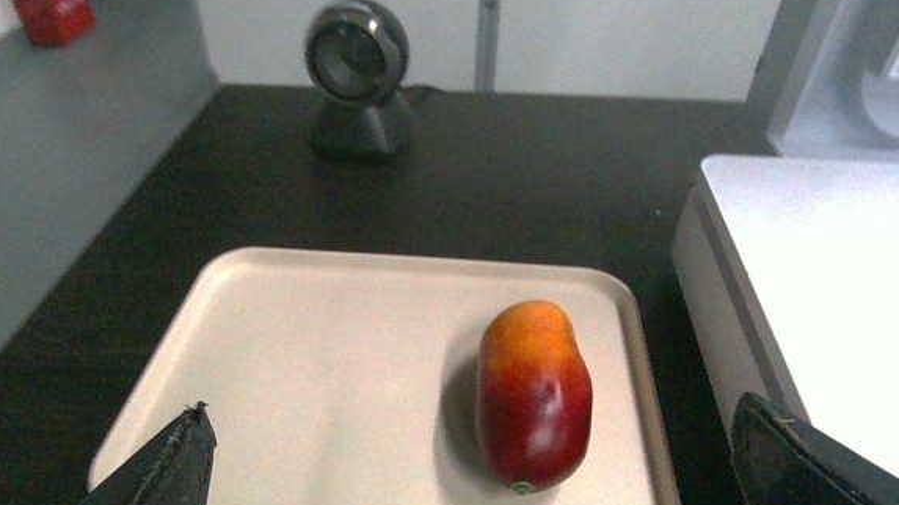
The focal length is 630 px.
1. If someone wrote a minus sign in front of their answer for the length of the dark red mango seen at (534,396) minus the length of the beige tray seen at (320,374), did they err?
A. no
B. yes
A
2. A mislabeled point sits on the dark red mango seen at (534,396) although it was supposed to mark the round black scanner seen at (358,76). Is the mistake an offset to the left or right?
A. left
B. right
B
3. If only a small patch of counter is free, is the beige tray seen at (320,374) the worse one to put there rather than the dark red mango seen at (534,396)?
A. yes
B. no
A
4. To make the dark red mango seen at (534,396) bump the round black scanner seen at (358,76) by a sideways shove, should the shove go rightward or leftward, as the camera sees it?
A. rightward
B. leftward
B
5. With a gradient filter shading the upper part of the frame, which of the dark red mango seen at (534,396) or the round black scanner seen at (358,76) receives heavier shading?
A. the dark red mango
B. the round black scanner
B
